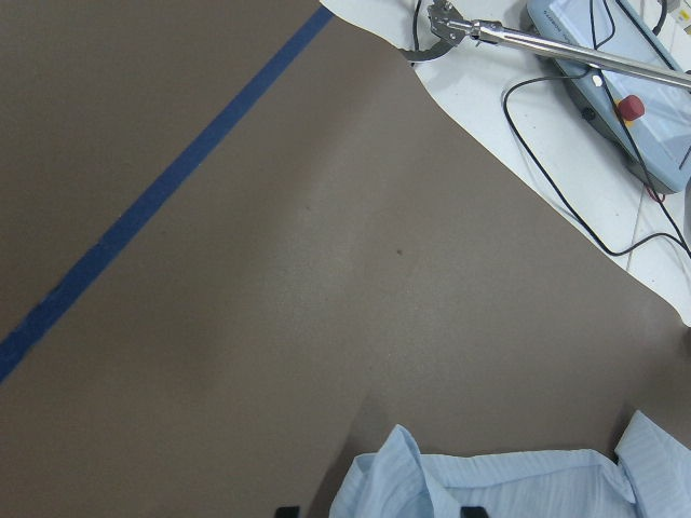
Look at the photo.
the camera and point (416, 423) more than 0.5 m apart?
No.
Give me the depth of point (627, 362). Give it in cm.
35.2 cm.
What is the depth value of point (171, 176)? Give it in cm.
24.0 cm.
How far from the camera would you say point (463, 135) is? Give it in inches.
13.6 in.
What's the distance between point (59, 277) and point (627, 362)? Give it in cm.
35.3 cm.
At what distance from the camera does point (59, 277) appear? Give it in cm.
20.5 cm.
